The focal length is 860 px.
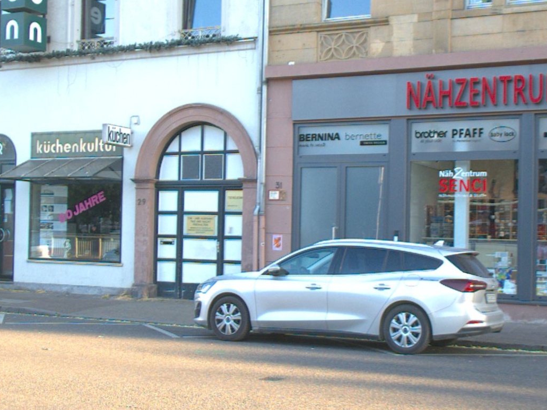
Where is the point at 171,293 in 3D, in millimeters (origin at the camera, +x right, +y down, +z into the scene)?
(-2206, 1825, 18598)

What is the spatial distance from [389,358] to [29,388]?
4.53 meters

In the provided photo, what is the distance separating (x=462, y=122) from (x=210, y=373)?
8281 millimetres

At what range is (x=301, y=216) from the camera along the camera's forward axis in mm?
17094

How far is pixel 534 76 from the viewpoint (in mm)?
14878

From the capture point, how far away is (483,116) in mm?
15512

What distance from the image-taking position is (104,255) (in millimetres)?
21281

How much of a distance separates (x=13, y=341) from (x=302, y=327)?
3937mm

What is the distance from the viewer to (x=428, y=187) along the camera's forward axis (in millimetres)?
17960

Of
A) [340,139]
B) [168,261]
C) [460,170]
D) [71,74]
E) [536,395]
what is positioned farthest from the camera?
[71,74]

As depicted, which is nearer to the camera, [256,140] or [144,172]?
[256,140]

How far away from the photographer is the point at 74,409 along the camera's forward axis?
7.18 metres

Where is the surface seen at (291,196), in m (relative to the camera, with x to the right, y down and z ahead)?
(0.35, -0.16, 17.15)

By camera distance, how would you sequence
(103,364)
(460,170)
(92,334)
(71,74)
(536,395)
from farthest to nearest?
(71,74), (460,170), (92,334), (103,364), (536,395)

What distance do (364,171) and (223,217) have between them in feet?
11.1

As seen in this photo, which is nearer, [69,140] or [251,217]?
[251,217]

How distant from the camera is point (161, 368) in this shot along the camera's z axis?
31.3 ft

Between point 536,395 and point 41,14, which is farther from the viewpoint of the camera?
point 41,14

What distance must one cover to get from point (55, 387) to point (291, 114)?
986 centimetres

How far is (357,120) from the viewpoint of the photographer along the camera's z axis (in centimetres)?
1652

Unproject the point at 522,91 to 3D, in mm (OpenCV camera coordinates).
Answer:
(4399, -1910, 14949)

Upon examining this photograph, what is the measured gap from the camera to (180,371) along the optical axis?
933 cm

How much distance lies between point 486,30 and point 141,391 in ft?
33.3
